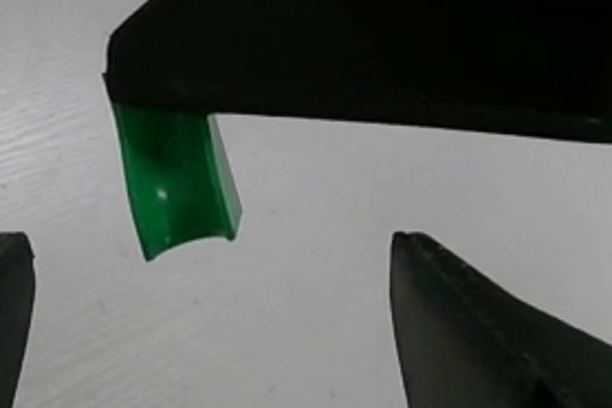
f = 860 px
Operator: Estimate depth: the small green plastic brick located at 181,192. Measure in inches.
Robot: 5.8 in.
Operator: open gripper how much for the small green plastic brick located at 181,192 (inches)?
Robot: 0.7 in.
